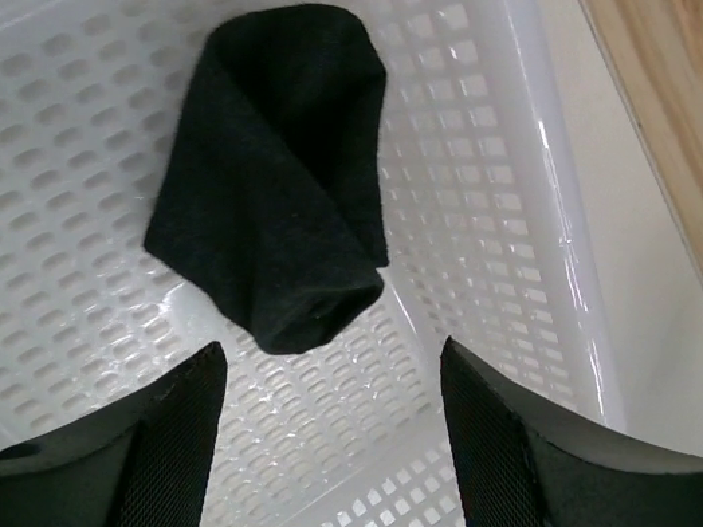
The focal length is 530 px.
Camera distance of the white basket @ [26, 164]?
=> 0.191 m
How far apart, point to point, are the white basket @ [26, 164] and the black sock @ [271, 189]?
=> 0.091 m
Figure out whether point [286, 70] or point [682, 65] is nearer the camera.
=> point [286, 70]
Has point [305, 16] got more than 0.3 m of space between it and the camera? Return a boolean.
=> false
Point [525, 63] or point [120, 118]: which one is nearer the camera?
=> point [525, 63]
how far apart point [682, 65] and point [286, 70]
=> 0.202 m
